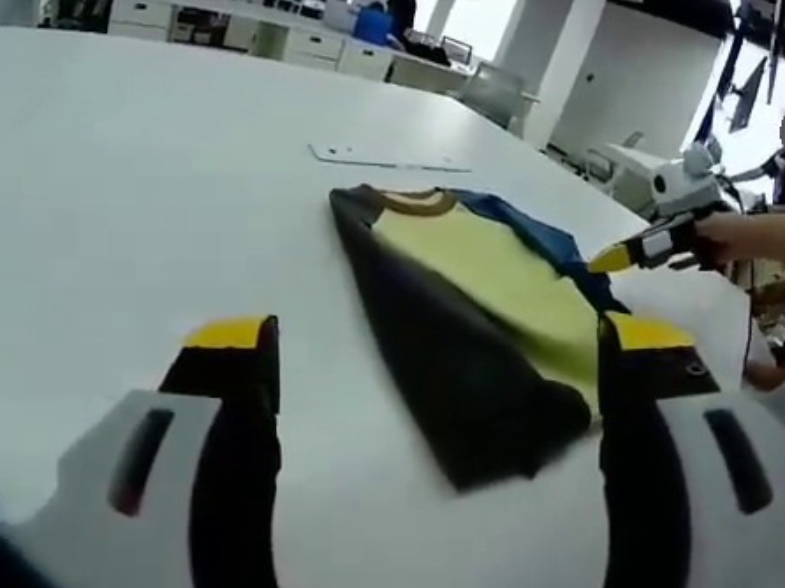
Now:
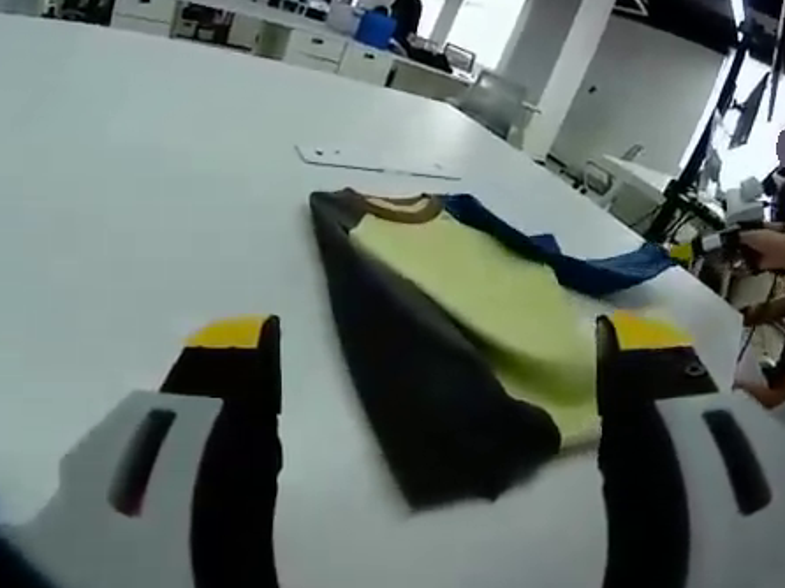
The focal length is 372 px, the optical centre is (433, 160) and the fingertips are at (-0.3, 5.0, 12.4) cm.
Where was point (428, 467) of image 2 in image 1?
[463, 455]
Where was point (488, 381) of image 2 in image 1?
[520, 364]
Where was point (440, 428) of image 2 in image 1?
[477, 412]
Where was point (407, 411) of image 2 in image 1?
[443, 397]
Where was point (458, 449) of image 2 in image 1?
[494, 432]
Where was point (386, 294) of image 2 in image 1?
[413, 286]
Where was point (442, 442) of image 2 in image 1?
[479, 426]
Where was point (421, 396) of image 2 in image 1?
[456, 383]
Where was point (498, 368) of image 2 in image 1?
[527, 351]
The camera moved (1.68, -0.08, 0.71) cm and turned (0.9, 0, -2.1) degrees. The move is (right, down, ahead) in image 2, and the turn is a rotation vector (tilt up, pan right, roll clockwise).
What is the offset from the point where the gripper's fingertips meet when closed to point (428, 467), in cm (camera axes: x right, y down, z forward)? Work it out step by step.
Same point in image 1: (463, 455)
Lens distortion: too large to triangulate
Estimated depth ≈ 16.1 cm
Right of the camera ≈ -0.3 cm
Down from the camera ≈ 17.8 cm
From the fingertips = (right, down, depth) − fingertips = (-0.3, 17.8, 16.1) − (-0.3, 5.0, 12.4) = (0.0, 12.8, 3.7) cm
Between the fingers? no
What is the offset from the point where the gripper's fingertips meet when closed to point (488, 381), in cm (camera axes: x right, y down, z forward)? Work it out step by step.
Same point in image 1: (520, 364)
Lens distortion: too large to triangulate
Estimated depth ≈ 20.3 cm
Right of the camera ≈ 3.4 cm
Down from the camera ≈ 13.9 cm
From the fingertips = (right, down, depth) − fingertips = (3.4, 13.9, 20.3) − (-0.3, 5.0, 12.4) = (3.7, 8.9, 7.9) cm
Between the fingers? no
